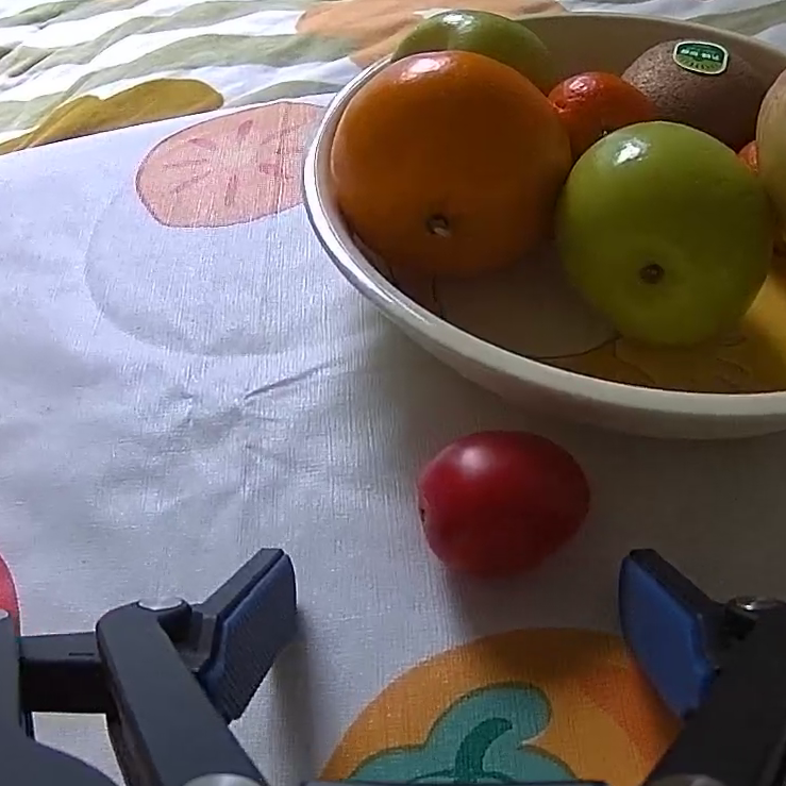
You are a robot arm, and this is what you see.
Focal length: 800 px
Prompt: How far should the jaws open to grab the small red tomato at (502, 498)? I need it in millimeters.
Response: 35

